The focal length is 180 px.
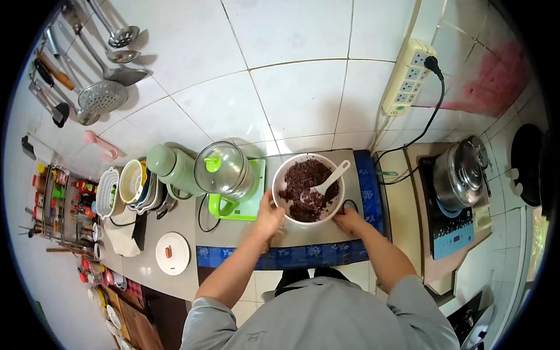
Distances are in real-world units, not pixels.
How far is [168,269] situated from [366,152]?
3.086 feet

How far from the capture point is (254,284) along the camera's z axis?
3.965 feet

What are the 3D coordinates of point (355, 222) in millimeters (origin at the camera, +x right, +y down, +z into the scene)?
(225, 138, 482)

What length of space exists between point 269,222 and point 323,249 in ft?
0.926

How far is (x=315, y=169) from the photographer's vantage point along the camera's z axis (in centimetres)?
53.5

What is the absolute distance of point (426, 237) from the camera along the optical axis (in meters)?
0.494

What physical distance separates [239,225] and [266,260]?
0.165 metres

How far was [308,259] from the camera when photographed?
1.861 feet

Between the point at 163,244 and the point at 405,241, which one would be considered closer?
the point at 405,241

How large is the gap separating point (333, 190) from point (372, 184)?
8.34 inches

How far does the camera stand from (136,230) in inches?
23.74

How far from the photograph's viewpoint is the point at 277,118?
47.5cm

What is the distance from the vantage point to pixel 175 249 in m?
0.607

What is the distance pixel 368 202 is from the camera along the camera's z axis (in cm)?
59.7

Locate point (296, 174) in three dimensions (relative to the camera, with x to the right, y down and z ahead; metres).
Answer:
(0.053, -0.004, 0.550)

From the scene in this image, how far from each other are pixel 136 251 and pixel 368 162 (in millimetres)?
1099

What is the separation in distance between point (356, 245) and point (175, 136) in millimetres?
749

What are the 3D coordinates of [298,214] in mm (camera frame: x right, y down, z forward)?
(56, 113, 505)

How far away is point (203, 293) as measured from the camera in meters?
0.288
